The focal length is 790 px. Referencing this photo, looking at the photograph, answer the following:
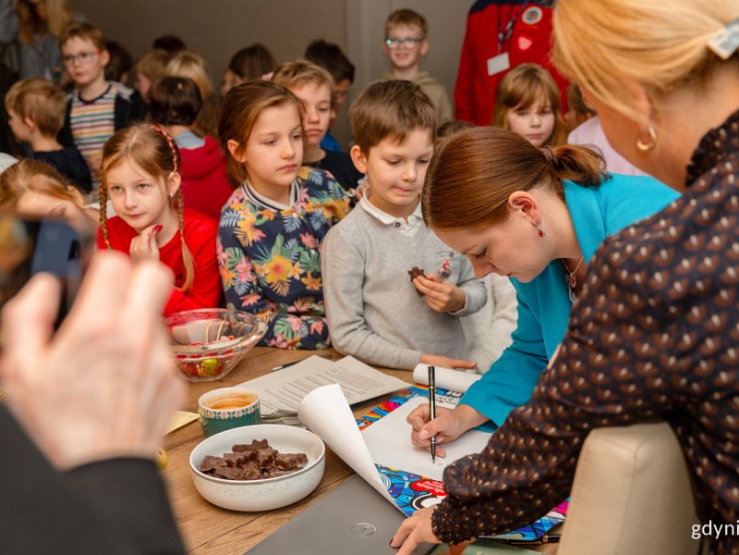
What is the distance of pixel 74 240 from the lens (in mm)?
528

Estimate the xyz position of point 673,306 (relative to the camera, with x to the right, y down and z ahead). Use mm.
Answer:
(313, 30, 810)

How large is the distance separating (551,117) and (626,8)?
108 inches

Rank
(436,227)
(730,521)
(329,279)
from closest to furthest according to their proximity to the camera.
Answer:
1. (730,521)
2. (436,227)
3. (329,279)

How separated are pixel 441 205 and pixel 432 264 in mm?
689

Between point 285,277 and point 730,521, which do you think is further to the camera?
point 285,277

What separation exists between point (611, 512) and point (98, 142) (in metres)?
4.16

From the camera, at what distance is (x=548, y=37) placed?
466cm

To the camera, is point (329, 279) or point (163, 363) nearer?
point (163, 363)

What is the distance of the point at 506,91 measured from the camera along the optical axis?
11.6 ft

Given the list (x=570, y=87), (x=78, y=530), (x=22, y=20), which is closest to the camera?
(x=78, y=530)

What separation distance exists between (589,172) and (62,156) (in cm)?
312

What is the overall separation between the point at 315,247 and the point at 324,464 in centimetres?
114

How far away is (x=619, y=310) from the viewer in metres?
0.84

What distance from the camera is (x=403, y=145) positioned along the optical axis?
216 centimetres

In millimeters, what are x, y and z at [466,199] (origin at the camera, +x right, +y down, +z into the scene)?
(183, -146, 1484)

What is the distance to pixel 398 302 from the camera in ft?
7.05

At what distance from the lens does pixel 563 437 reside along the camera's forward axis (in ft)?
3.04

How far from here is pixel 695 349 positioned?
82 cm

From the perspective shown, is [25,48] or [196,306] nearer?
[196,306]

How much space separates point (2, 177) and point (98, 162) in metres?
1.96

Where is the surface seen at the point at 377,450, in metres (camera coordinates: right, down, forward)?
(0.01, 0.31, 1.43)

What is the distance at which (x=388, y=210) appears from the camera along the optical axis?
2212 mm
